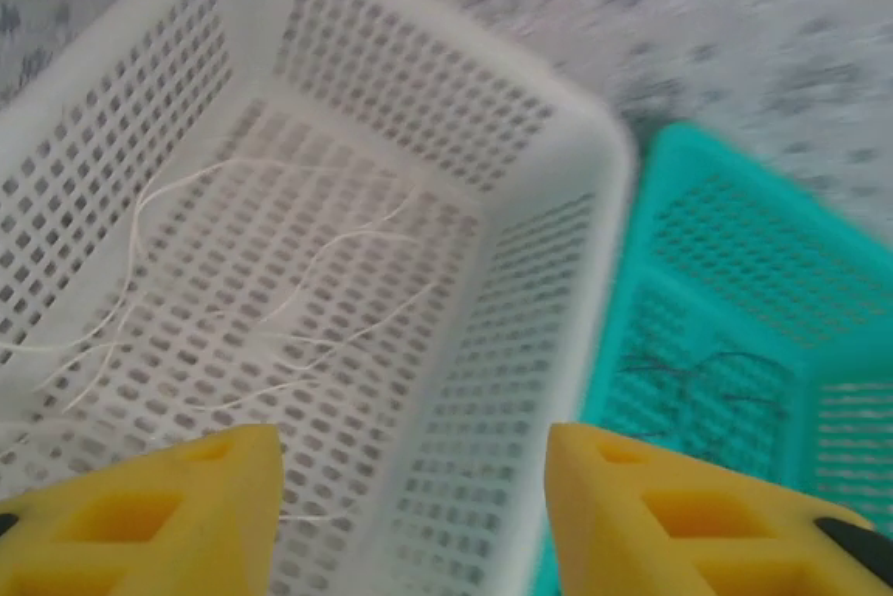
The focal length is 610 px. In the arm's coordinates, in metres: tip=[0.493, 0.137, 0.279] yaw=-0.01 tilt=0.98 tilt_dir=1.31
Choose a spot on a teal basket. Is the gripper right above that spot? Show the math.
Teal basket: at (707, 157)
Going straight down, the gripper lands at: (241, 523)
Offset right in the image ~ 0.244 m
Offset up in the image ~ 0.203 m
Image right, in the arm's axes = (cos(yaw), sin(yaw)) = (cos(-0.01), sin(-0.01)) = (1.000, -0.010)
Image up, in the arm's axes = (-sin(yaw), cos(yaw)) = (0.010, 1.000)
Move = offset right * image right + offset up * image up = 0.244 * (1.000, -0.010) + 0.203 * (0.010, 1.000) = (0.246, 0.201) m
New position = tip + move = (0.493, 0.137) + (0.246, 0.201) = (0.739, 0.338) m
Distance to move = sqrt(0.246**2 + 0.201**2) = 0.318 m
Lined up (within 0.02 m)? 0.318 >= 0.02, so no
